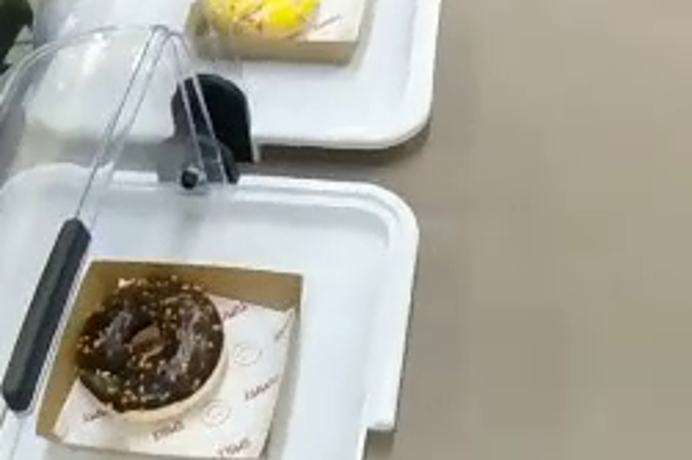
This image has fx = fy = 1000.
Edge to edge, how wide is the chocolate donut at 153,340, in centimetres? 9.0 centimetres
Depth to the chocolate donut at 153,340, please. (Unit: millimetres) 597 millimetres
